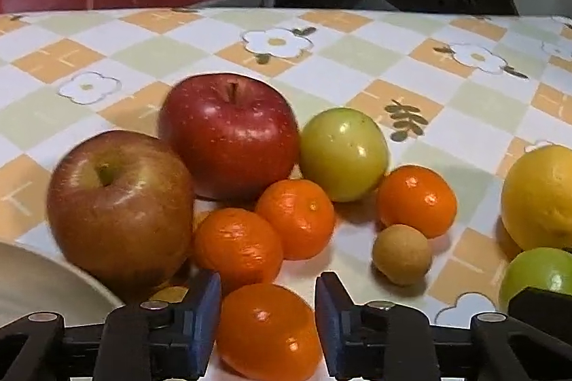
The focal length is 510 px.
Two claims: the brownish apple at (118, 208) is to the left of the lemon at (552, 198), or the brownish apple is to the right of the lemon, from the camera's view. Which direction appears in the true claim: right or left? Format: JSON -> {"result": "left"}
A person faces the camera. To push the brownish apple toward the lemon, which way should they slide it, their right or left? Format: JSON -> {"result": "left"}
